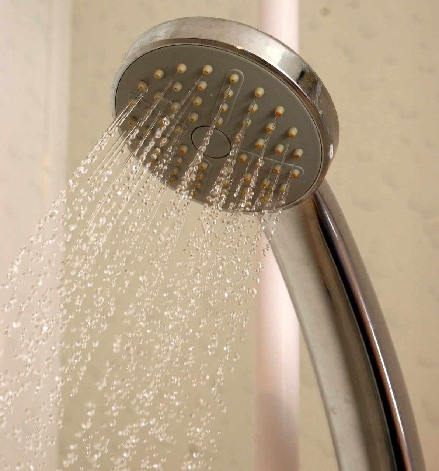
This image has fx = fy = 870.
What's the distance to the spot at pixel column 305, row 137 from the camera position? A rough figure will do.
38 centimetres
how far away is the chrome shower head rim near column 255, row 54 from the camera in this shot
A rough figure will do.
36 centimetres
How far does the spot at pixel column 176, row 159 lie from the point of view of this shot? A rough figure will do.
42 centimetres
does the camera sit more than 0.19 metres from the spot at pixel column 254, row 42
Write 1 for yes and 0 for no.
1
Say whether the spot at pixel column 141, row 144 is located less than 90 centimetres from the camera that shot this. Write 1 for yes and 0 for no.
1
